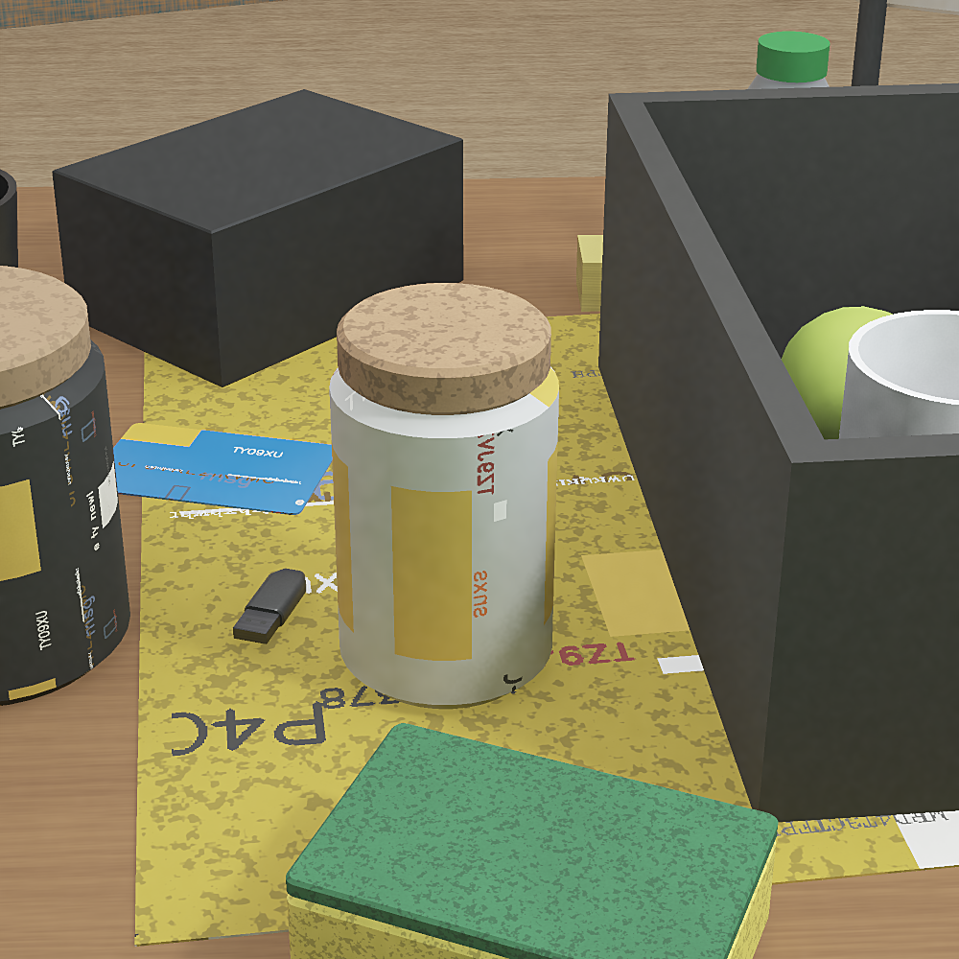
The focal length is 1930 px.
the USB stick at <270, 606> compared to the box at <258, 229>, nearer - the USB stick
the jar at <444, 492> depth - 22.1 inches
the surface at <260, 137> distance to camera - 33.9 inches
lens-to-card at <219, 468> distance - 29.1 inches
depth excess of the surface at <123, 143> over the surface at <856, 81> - 51.3 inches
